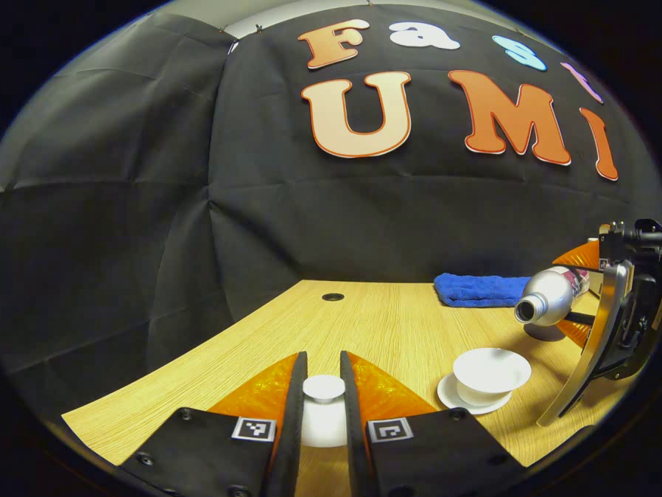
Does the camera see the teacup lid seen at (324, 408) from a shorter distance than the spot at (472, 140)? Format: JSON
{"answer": true}
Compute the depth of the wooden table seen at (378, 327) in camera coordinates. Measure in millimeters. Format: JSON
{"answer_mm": 426}
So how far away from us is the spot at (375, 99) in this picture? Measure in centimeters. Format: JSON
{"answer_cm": 53.6}
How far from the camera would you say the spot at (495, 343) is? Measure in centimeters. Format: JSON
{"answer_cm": 30.0}
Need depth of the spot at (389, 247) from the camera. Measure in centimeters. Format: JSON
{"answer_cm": 65.6}
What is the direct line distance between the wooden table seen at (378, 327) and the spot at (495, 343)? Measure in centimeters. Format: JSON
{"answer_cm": 23.0}
